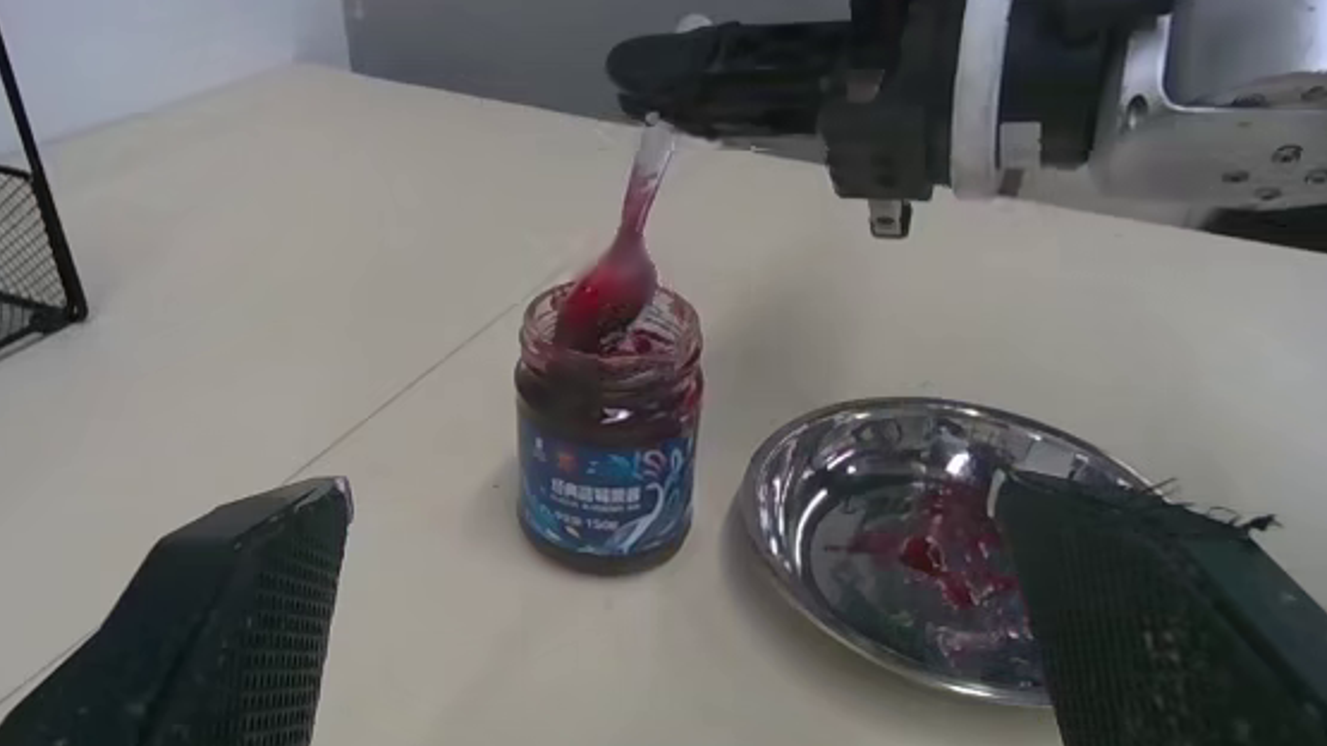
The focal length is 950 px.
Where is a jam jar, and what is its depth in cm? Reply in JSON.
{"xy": [606, 417], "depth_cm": 26.9}
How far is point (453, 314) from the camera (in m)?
0.45
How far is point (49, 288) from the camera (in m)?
0.45
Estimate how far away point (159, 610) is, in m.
0.07
